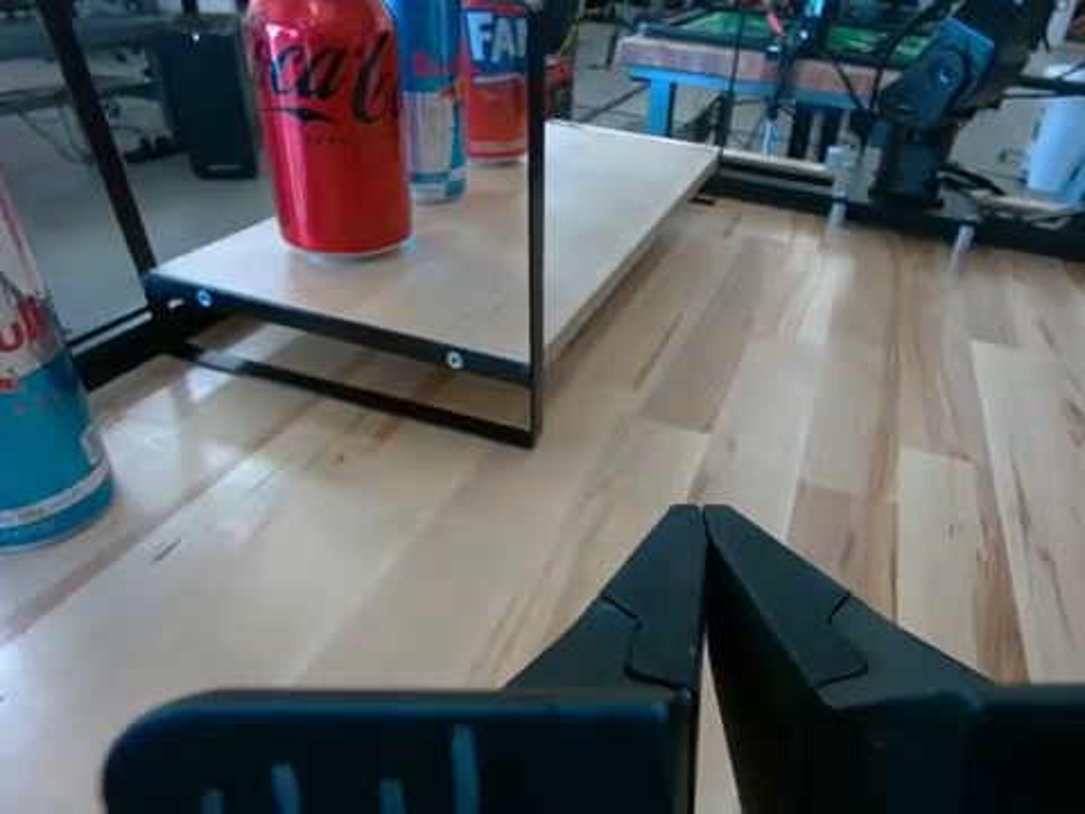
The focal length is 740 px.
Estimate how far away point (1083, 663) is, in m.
0.254
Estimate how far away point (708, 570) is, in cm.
8.4
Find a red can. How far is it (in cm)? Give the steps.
Position in the image: (324, 41)
Edge pixels: (262, 132), (400, 120)
Apparent size = √((400 − 262)² + (132 − 120)²) = 139 px
Physical size ≈ 6.2 cm
Distance = focal length × physical size ÷ apparent size = 740 × 6.2 ÷ 139 = 33.0 cm
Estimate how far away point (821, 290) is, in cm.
51.3
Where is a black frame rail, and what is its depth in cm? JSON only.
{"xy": [172, 297], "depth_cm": 34.4}
